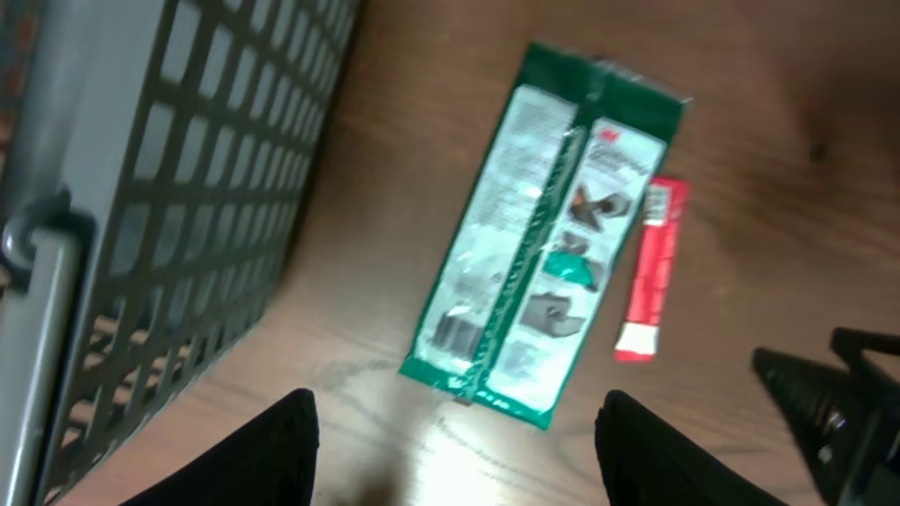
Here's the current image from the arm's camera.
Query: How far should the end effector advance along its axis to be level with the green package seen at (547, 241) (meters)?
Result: 0.272
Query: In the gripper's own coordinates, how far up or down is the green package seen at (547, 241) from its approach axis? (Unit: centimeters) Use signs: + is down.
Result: 8.4
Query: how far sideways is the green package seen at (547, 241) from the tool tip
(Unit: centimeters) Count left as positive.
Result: -7.8
